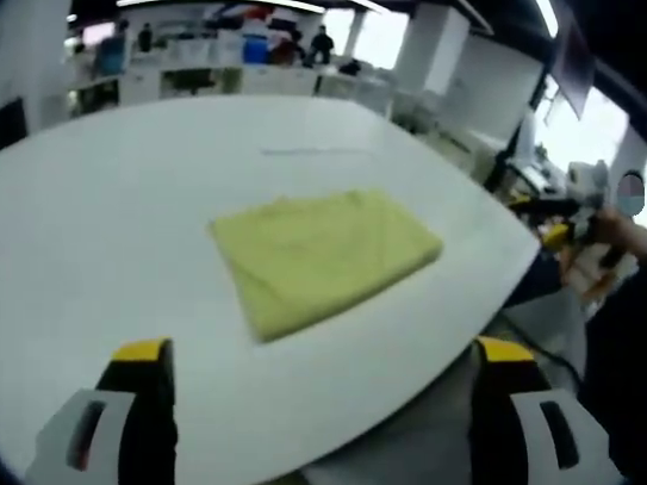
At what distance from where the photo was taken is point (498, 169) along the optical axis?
0.93 m

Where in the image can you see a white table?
[97,219]

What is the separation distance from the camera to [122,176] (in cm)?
39.9

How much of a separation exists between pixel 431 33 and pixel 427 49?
332mm

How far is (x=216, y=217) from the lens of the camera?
387 mm

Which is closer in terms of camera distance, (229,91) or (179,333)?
(179,333)

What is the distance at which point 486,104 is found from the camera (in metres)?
3.45

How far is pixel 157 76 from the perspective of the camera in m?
1.45

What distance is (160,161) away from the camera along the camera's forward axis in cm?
46.6

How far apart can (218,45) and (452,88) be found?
427.4 cm

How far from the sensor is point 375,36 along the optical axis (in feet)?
13.20

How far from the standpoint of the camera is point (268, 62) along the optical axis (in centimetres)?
201.4

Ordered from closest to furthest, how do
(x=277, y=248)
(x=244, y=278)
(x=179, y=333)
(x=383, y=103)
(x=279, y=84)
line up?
(x=179, y=333) → (x=244, y=278) → (x=277, y=248) → (x=279, y=84) → (x=383, y=103)

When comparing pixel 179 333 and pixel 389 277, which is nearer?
pixel 179 333

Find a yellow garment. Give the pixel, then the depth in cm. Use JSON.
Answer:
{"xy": [329, 256], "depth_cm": 38.0}

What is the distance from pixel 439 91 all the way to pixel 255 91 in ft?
11.01

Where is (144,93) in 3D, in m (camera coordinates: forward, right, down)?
(1.469, -1.516, -1.257)

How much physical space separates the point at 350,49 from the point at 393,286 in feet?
20.34

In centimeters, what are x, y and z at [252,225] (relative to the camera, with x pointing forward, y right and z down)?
(38.3, -11.1, -2.6)
